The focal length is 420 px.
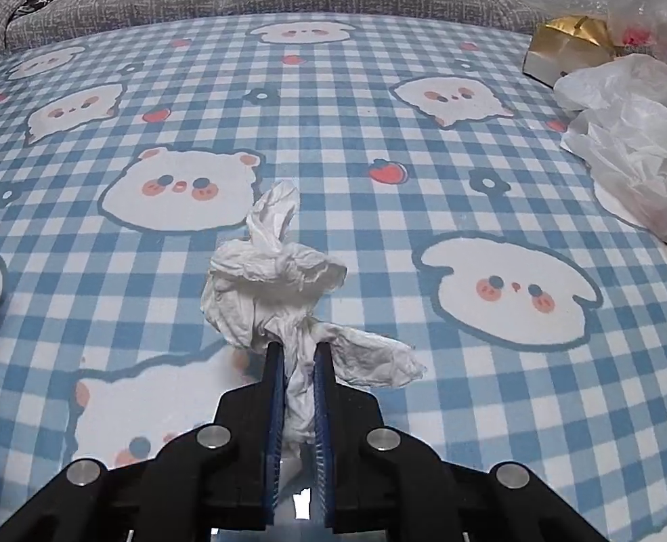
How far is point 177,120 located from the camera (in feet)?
0.959

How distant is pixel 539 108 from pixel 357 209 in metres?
0.238

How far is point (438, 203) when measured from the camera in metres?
0.246

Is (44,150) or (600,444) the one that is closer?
(600,444)

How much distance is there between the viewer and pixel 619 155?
0.845 feet

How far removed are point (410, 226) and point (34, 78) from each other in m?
0.459

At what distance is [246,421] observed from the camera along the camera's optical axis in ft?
0.282

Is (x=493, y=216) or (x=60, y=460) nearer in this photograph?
(x=60, y=460)

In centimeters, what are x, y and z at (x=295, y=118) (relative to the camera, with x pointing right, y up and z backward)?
(-2.7, 11.3, -29.6)

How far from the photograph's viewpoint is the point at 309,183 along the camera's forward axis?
25.0cm

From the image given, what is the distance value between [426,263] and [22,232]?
25.1 cm

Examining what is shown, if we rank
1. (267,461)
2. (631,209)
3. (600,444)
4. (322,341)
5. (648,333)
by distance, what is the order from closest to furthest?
(267,461), (322,341), (600,444), (648,333), (631,209)

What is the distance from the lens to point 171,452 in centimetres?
7.0

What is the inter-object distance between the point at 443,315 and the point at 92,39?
0.546 metres

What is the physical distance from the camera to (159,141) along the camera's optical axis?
274mm

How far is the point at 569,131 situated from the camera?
0.309 m

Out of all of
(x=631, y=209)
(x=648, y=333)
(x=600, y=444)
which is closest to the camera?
(x=600, y=444)

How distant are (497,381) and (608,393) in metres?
0.066

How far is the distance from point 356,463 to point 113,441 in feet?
0.413

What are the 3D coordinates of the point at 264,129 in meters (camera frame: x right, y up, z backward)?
(-0.049, 0.102, -0.286)

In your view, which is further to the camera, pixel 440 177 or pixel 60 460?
pixel 440 177

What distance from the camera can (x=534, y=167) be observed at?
278 mm

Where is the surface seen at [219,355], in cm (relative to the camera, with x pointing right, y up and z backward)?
(-5.0, -3.8, -17.9)
